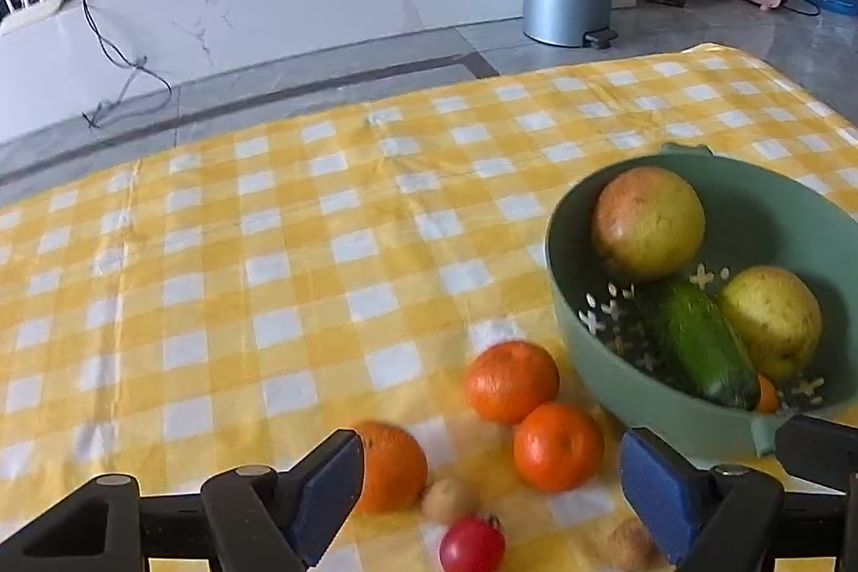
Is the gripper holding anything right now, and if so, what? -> Nothing, it looks empty
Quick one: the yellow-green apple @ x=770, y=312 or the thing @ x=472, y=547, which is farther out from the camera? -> I think the yellow-green apple.
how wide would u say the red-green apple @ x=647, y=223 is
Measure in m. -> Maybe 0.065 meters.
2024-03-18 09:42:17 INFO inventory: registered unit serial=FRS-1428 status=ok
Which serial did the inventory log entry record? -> The log entry recorded the serial FRS-1428.
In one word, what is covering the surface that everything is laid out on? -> Tablecloth
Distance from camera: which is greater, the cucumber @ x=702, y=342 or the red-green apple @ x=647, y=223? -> The red-green apple lies farther out.
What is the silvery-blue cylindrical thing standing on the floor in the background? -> It looks like a pedal trash bin.
